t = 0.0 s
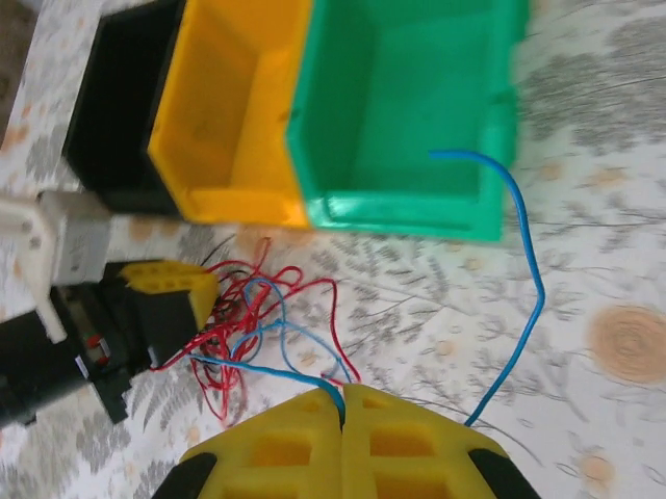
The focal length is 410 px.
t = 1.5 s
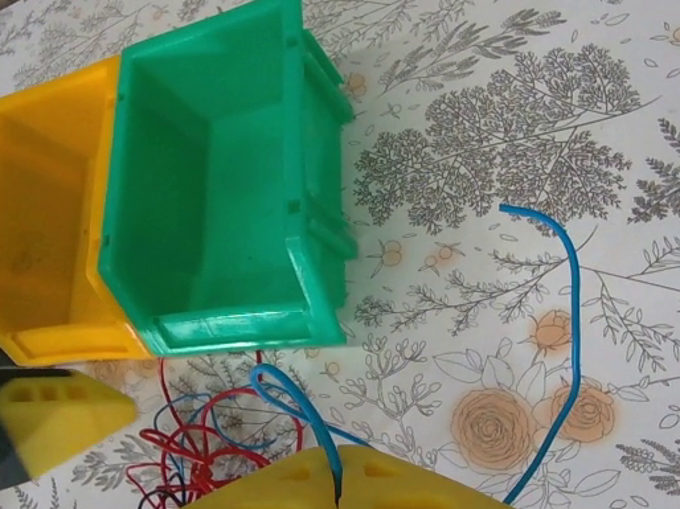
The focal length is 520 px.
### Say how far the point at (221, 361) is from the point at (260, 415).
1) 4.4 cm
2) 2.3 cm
1

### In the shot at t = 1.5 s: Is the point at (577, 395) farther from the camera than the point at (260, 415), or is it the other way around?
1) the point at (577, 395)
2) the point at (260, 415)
2

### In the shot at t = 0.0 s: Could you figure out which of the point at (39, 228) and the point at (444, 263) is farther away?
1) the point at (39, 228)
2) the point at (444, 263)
2

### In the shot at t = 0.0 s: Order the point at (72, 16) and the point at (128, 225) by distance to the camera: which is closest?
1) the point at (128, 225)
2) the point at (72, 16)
1

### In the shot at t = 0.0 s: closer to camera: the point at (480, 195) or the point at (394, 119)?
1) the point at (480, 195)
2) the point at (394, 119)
1

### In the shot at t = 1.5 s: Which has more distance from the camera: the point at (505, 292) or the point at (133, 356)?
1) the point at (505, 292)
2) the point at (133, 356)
2

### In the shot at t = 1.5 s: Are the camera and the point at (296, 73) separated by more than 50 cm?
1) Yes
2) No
2

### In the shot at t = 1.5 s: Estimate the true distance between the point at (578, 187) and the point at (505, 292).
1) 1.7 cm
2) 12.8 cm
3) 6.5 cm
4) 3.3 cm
3

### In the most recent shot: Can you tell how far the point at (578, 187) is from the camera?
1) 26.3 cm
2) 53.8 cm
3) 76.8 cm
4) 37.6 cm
1

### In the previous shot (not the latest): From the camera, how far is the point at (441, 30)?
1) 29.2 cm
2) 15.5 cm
1

